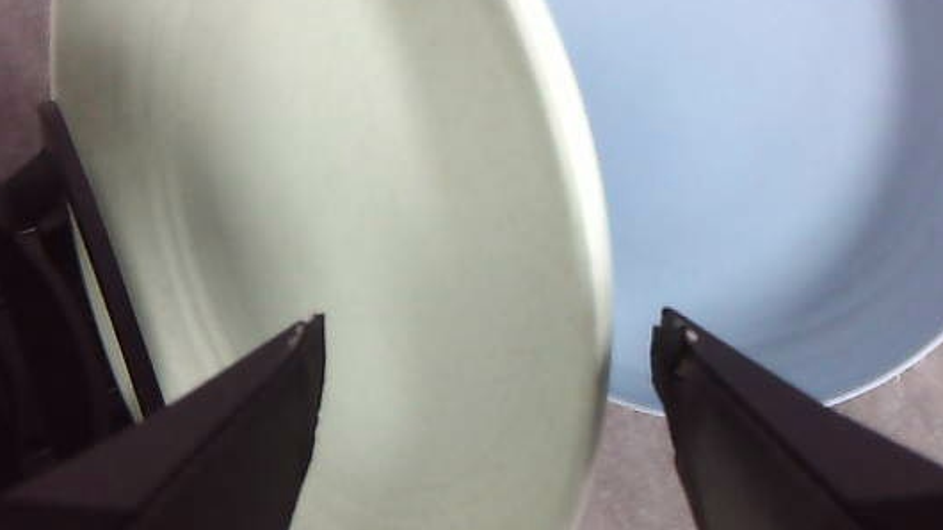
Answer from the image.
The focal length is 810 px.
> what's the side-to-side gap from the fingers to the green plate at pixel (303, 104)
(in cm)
The left-right offset of the green plate at pixel (303, 104) with respect to the end effector is 4.4 cm left.
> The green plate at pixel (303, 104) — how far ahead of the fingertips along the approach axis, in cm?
The gripper's remaining advance to be level with the green plate at pixel (303, 104) is 6.7 cm.
